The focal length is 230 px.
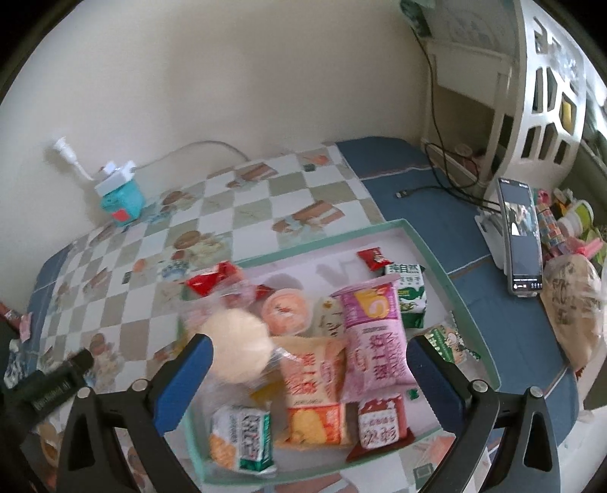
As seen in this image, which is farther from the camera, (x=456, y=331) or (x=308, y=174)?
(x=308, y=174)

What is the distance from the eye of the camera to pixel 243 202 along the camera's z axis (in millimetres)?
386

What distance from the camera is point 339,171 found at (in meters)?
0.41

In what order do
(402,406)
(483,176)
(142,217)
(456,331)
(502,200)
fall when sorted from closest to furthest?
(402,406), (456,331), (502,200), (483,176), (142,217)

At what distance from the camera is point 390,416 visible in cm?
15.5

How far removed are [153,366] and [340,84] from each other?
597 millimetres

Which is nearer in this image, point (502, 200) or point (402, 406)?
point (402, 406)

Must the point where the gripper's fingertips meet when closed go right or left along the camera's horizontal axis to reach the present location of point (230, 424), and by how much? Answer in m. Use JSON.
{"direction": "left", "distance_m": 0.067}

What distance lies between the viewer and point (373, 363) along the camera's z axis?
15.6 centimetres

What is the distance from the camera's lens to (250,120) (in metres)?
0.41

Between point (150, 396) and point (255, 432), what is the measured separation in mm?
139

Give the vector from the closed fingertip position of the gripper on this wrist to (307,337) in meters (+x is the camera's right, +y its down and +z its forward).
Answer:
(-0.002, 0.030, 0.087)

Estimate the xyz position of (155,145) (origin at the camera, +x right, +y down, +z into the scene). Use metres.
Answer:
(-0.331, -0.266, 0.375)

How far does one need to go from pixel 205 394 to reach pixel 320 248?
21.5 cm

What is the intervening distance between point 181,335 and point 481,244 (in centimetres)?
41.6

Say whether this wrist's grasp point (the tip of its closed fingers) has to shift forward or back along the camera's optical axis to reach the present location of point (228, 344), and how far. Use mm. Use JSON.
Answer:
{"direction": "forward", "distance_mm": 25}

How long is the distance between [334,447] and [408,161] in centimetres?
49.2

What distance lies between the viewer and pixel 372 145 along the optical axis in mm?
465

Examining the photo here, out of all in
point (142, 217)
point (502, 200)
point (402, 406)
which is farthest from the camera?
point (142, 217)

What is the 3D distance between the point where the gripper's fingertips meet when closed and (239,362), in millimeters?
61

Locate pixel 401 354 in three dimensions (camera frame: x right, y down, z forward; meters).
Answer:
(0.070, 0.065, 0.156)

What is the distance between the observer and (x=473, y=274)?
0.25 metres

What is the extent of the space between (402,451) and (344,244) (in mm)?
244

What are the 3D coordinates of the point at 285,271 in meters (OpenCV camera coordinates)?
(-0.027, 0.005, 0.284)

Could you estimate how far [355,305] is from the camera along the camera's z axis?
0.19 metres

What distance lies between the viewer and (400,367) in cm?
15.1

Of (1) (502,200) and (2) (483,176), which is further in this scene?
(2) (483,176)
